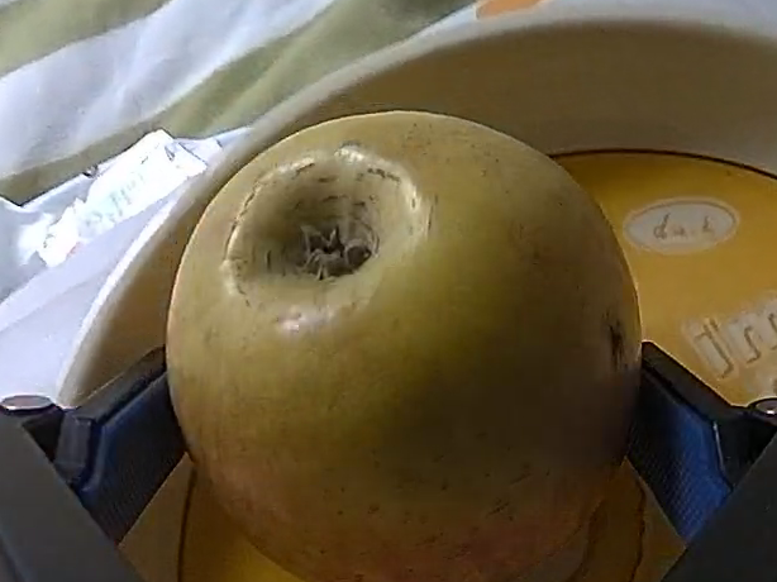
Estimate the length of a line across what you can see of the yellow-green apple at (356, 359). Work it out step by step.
Real size ≈ 6.3 cm
Endpoints: (164, 349), (640, 374)
Apparent size = √((640 − 164)² + (374 − 349)²) = 477 px
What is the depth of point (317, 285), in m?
0.112
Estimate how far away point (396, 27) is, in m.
0.467
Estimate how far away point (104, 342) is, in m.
0.159
